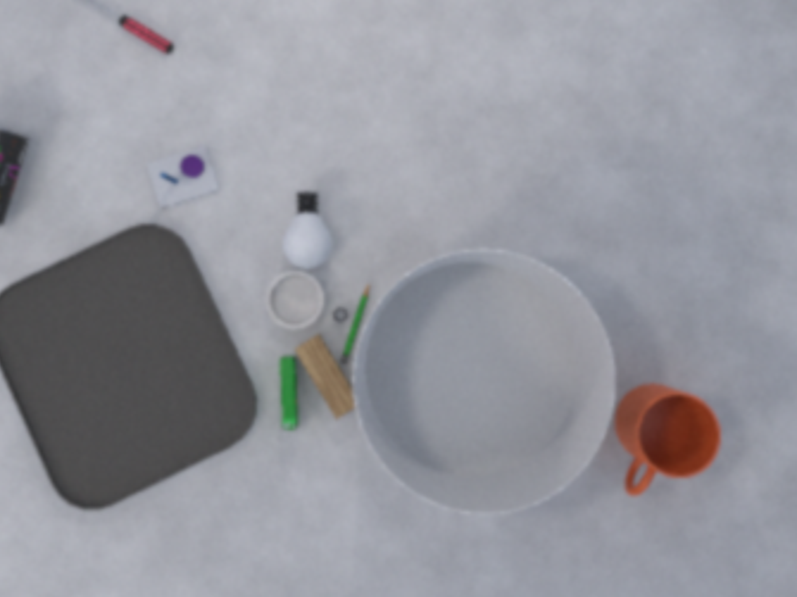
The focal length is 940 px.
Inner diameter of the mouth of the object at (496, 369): 24.7 centimeters
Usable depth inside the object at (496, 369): 15.3 centimeters
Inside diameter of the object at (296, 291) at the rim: 5.5 centimeters
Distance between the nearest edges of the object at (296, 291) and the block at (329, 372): 1.4 centimeters
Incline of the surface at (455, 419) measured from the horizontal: 0 deg
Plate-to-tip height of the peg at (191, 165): 0.8 centimeters
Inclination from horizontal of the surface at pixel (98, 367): 0 deg
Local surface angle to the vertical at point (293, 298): 90 deg
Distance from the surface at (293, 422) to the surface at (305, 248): 18.9 centimeters
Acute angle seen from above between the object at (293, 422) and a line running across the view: 87 deg
